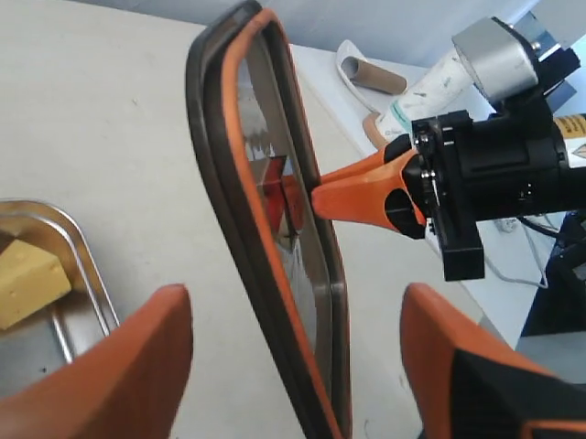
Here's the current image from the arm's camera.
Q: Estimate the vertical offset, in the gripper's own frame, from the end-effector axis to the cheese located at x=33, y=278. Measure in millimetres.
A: Down by 99 mm
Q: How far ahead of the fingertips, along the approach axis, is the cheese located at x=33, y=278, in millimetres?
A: 191 mm
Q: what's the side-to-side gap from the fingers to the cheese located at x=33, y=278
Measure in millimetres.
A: Left by 190 mm
